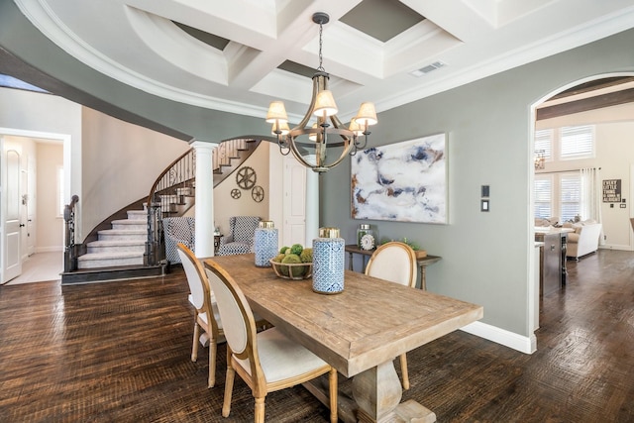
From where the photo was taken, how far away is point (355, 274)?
7.13ft

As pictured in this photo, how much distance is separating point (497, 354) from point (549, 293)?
2.42 m

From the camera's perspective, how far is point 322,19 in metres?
2.06

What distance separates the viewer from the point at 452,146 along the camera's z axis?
10.2ft

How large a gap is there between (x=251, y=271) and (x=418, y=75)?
97.4 inches

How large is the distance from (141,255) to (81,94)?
11.7 feet

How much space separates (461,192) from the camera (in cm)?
306

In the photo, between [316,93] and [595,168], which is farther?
[595,168]

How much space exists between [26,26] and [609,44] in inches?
161

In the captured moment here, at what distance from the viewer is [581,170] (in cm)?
900

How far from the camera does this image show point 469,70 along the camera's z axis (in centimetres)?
290

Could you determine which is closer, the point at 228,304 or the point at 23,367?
the point at 228,304

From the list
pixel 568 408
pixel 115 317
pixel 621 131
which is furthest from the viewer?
pixel 621 131

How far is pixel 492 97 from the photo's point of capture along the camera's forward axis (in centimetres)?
281

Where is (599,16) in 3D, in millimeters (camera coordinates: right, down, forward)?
(1934, -1334, 2107)

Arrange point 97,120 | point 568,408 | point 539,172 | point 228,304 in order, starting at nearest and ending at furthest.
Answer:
1. point 228,304
2. point 568,408
3. point 97,120
4. point 539,172

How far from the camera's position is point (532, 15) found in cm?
211

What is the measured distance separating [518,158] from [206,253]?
3.44 metres

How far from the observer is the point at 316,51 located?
2584 millimetres

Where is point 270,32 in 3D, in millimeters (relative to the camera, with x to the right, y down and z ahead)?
(-344, -1340, 2303)

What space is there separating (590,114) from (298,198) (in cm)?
552

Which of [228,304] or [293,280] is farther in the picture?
[293,280]

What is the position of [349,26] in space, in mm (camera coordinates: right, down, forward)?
(271, -1559, 2594)
